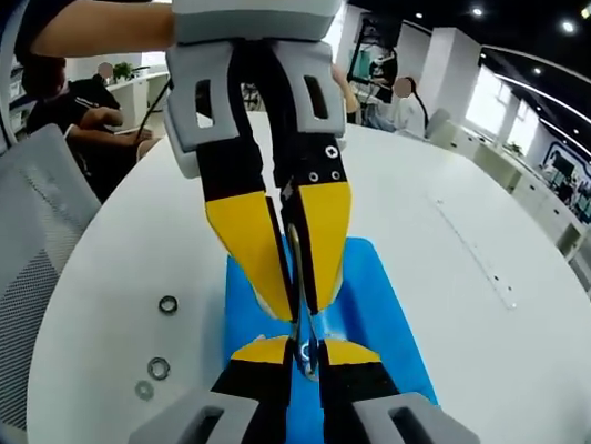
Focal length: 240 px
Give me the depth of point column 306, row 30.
9.0 cm
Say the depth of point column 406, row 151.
65.6 cm
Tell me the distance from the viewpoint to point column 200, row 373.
13.9 cm
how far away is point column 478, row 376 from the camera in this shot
14.4 cm
